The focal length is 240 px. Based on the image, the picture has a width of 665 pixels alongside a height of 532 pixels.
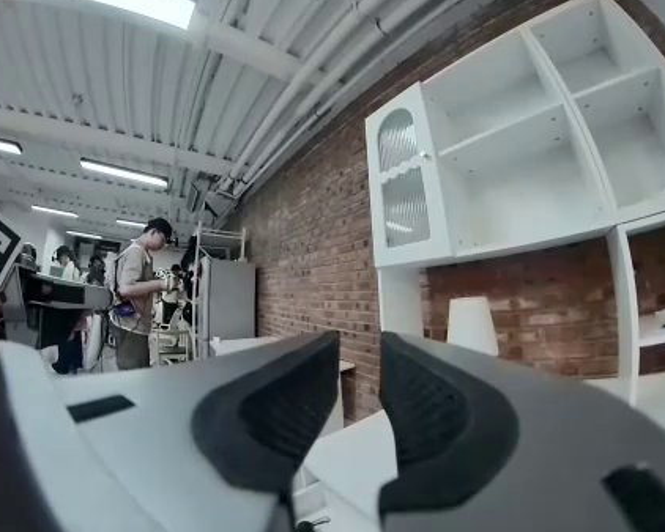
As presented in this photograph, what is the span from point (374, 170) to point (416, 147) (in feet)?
0.68

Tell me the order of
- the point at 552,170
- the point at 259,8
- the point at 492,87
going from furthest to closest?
the point at 259,8, the point at 492,87, the point at 552,170

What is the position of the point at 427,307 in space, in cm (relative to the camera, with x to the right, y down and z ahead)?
(42.1, 19.8, 102.9)

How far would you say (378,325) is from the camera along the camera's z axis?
127.5cm

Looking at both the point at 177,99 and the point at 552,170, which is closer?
the point at 552,170

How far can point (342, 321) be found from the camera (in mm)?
1533

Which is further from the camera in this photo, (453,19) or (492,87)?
(453,19)

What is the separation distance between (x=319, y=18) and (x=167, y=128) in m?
2.23

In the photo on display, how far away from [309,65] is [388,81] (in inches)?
21.01

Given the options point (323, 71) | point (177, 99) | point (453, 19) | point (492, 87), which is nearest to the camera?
point (492, 87)

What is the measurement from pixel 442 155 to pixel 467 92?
35.8cm

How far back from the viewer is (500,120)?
25.58 inches

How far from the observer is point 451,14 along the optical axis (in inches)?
29.93

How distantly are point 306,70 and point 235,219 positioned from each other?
3306 millimetres

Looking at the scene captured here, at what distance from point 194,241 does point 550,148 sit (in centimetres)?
353.8

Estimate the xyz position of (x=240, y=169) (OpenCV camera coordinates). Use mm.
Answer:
(-1106, -1093, 2571)

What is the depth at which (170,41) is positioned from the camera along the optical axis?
1.19 meters

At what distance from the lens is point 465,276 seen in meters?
0.88

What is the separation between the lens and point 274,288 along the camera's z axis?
243.3 centimetres

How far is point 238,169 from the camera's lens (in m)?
2.53

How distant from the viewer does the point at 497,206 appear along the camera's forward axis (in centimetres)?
70.9

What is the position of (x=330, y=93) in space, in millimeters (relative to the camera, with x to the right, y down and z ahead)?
(-46, -1280, 1492)

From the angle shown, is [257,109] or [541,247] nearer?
[541,247]
